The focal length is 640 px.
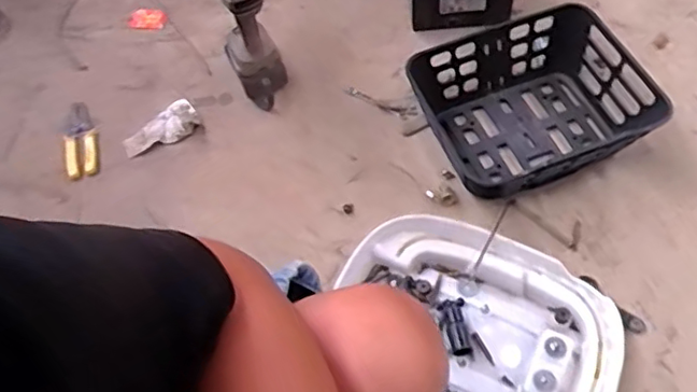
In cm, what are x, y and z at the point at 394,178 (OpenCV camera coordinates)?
(7.2, -2.8, 100.7)

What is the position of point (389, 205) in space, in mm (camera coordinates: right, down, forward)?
(64, 14, 986)

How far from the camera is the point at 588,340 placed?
2.730 feet

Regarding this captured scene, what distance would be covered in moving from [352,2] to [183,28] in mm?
326

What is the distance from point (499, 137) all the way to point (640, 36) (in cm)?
36.9

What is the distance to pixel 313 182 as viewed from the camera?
101.4 cm

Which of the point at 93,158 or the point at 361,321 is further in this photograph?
the point at 93,158

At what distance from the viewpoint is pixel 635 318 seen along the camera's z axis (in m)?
0.854

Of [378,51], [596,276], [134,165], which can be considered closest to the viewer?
[596,276]

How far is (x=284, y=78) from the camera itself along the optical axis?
1087 mm

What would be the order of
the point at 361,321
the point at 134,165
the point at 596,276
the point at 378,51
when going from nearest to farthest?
the point at 361,321 → the point at 596,276 → the point at 134,165 → the point at 378,51

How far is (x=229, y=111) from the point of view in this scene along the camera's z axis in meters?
1.099

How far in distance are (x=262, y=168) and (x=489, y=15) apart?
503mm

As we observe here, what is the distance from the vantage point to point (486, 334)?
854 mm

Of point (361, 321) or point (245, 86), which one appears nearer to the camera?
point (361, 321)

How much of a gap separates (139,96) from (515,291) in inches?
28.03

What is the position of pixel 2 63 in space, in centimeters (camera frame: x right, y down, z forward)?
(-64.5, -24.8, 118.8)

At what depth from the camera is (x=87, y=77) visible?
3.792ft

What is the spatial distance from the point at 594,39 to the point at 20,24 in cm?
105.0

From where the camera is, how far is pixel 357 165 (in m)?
1.035

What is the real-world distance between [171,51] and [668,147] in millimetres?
879

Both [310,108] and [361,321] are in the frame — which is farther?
[310,108]

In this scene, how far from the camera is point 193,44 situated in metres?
1.194
